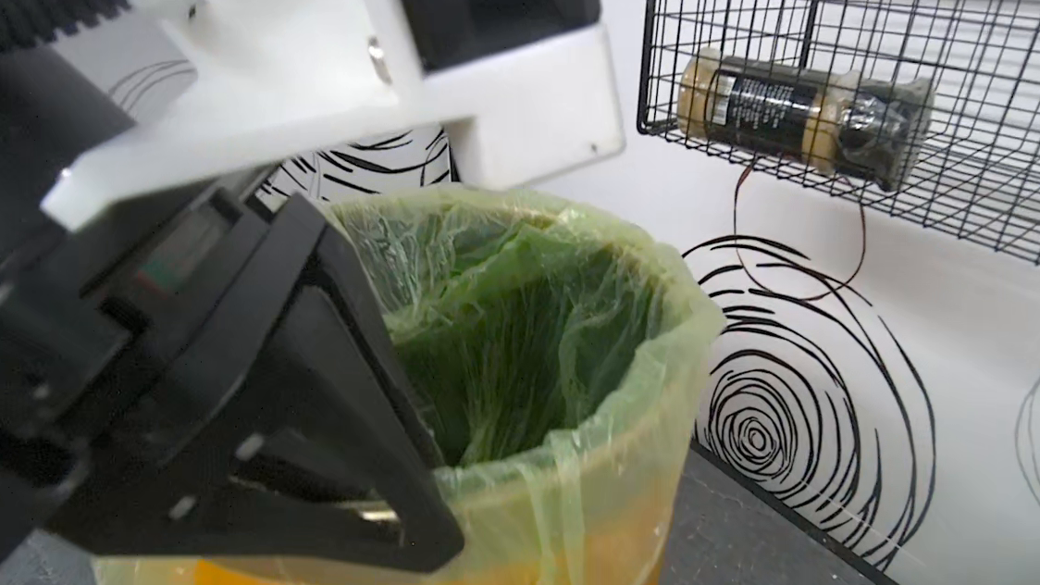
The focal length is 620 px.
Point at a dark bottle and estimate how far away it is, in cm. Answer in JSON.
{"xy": [799, 105], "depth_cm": 26.7}
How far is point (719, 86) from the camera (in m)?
0.287
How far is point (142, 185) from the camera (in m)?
0.098
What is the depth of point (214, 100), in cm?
9.8
